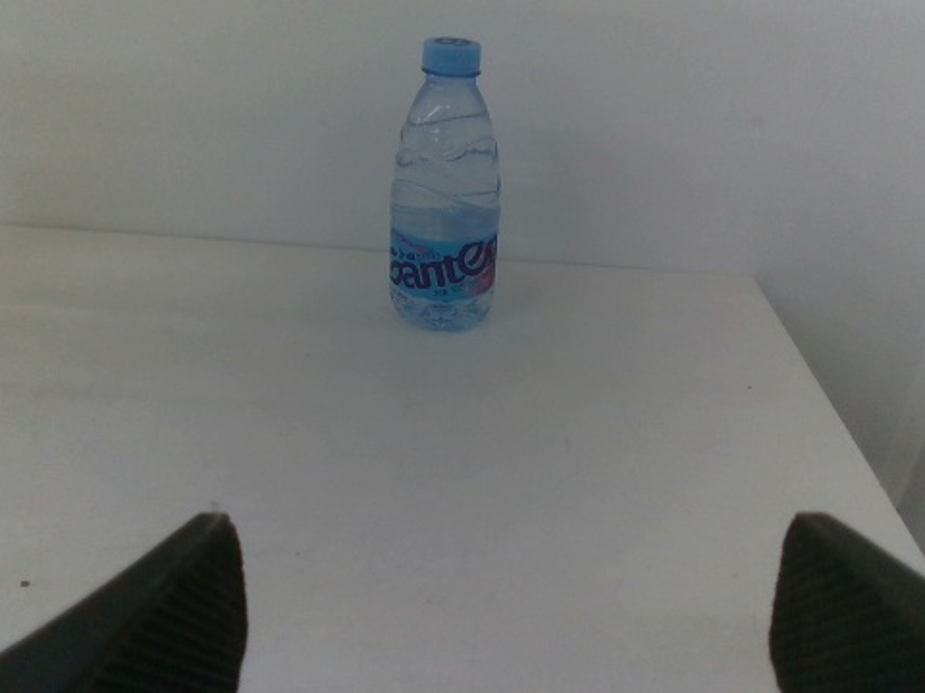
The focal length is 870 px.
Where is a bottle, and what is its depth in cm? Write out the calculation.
Pixel: (446, 183)
Opposite edges: (443, 330), (449, 39)
Apparent size = √((449 - 443)² + (330 - 39)²) = 291 px
Physical size ≈ 16.8 cm
Distance = focal length · physical size / apparent size = 870 · 16.8 / 291 = 50.2 cm
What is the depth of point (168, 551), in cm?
10.3
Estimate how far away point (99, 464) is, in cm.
40.0
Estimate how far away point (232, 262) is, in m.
0.611
